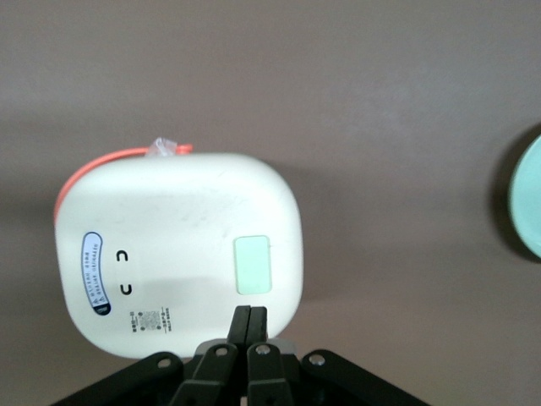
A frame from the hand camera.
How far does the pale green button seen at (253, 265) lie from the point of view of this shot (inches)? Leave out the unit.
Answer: 8.8
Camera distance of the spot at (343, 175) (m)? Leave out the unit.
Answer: 0.399
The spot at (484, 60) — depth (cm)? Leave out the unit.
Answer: 38.3
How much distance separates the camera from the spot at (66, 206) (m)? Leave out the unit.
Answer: 0.217
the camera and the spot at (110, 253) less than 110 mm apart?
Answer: no
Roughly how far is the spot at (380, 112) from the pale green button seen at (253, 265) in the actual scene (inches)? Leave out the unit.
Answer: 10.4
